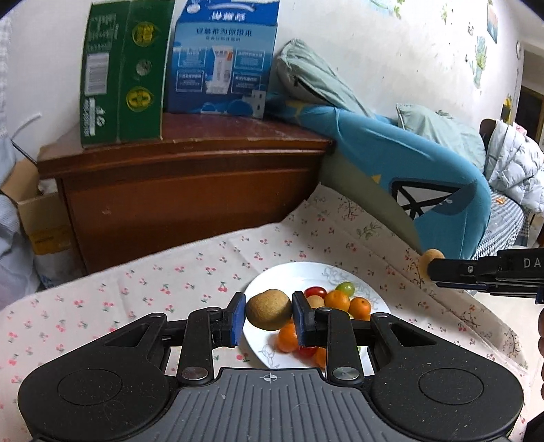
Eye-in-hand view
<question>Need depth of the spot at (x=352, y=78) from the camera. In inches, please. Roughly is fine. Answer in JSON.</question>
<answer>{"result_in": 34}</answer>
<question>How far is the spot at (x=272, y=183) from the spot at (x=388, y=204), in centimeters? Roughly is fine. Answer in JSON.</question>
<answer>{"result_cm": 20}</answer>
